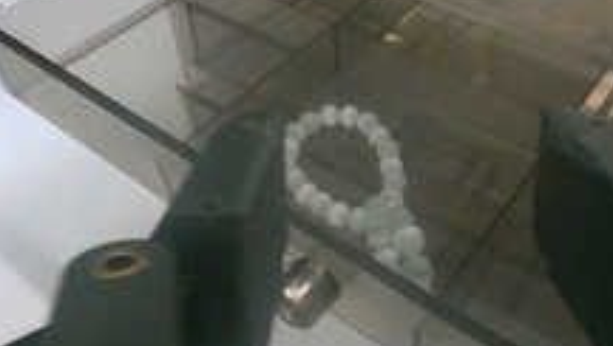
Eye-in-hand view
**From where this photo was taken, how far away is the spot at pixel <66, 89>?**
154 millimeters

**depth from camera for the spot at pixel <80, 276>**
71 millimeters

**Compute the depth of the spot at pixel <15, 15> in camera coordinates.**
179 millimeters

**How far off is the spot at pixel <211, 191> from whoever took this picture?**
81 millimeters

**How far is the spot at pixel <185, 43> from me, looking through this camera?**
227 millimeters

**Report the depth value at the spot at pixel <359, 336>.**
208 millimeters

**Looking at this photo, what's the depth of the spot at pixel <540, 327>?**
197 millimeters

